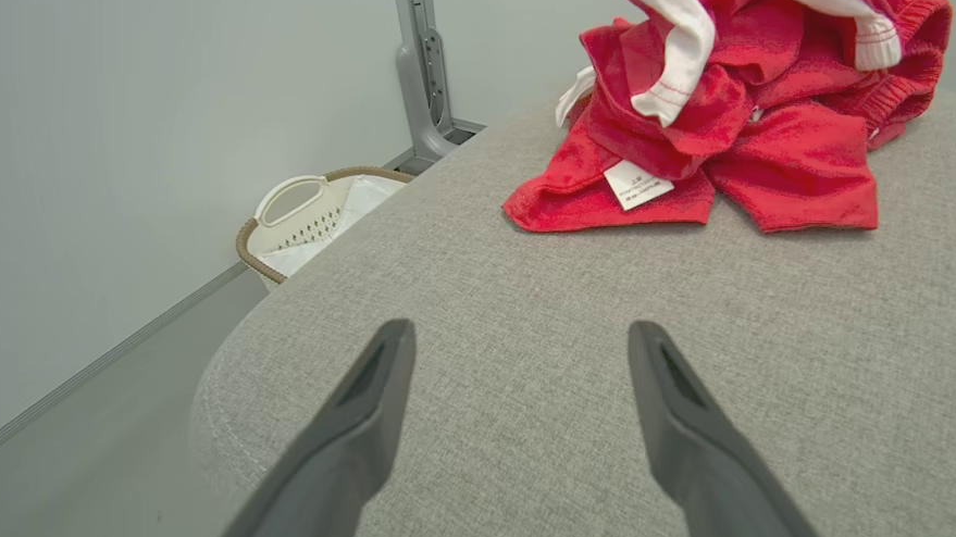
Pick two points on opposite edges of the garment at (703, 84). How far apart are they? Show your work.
Actual size ~ 20.8 cm
Opposite edges: (573, 84), (936, 84)
Size in the image = 936 - 573 = 363 px
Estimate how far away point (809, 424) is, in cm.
18.3
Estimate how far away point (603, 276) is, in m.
0.238
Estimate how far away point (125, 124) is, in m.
0.526
